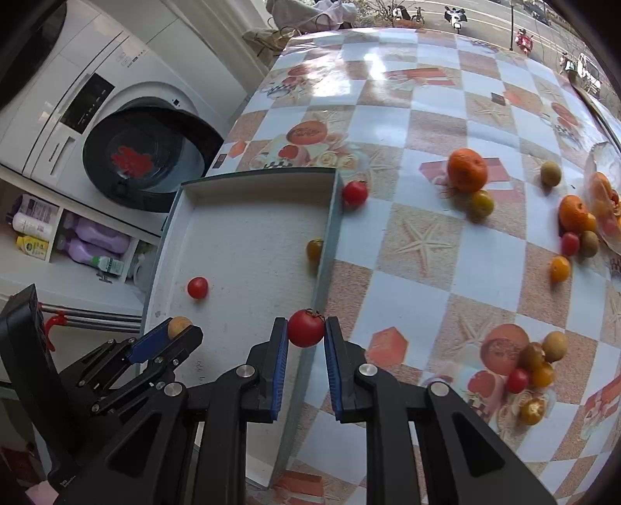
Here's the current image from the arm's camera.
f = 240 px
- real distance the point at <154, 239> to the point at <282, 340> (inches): 39
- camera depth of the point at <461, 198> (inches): 7
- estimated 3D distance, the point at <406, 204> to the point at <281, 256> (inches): 5
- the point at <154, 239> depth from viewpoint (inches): 34
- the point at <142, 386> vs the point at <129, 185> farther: point at <129, 185>
